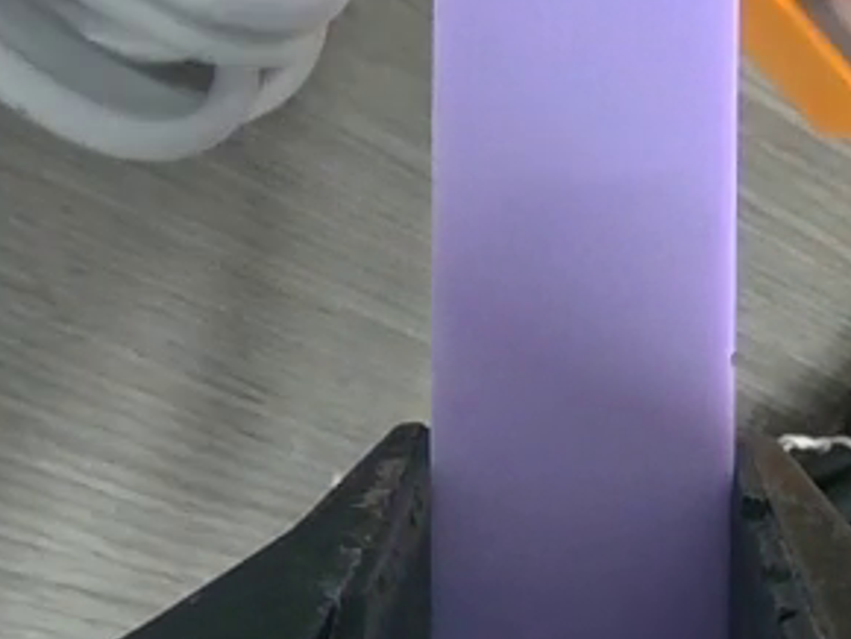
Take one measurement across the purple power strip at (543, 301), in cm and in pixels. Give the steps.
Physical span ≈ 2.9 cm
Endpoints: (434, 302), (736, 301)
Span in pixels = √((736 − 434)² + (302 − 301)²) = 302 px
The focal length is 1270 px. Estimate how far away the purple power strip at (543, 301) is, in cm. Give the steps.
Depth = focal length × physical span ÷ span in pixels = 1270 × 2.9 ÷ 302 = 12.2 cm
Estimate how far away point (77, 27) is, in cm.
18.4
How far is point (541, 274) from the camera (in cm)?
12.3
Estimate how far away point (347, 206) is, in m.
0.23
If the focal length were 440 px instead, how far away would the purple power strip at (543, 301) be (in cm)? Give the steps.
Depth = focal length × physical span ÷ span in pixels = 440 × 2.9 ÷ 302 = 4.2 cm
